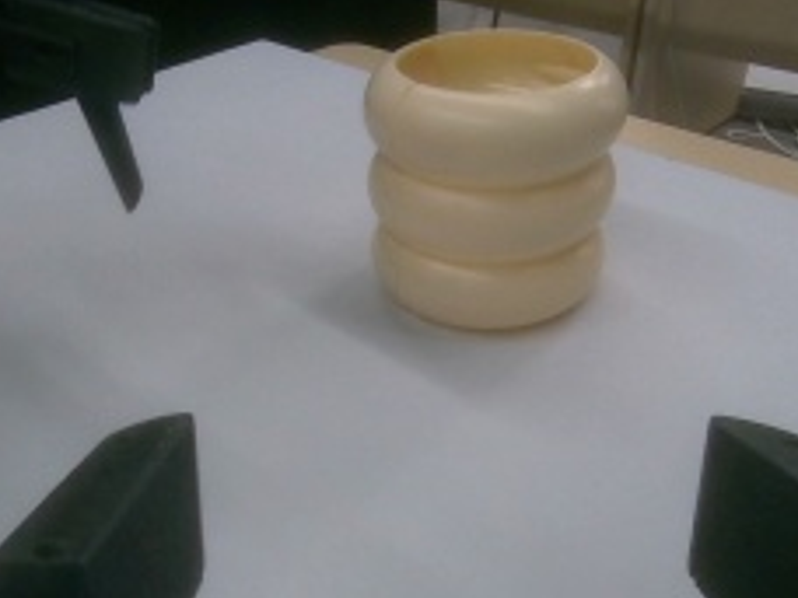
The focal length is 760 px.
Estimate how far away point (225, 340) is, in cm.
33.5
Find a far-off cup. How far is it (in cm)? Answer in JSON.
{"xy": [495, 106], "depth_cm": 26.6}
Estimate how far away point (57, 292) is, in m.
0.370
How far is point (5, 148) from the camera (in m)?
0.506
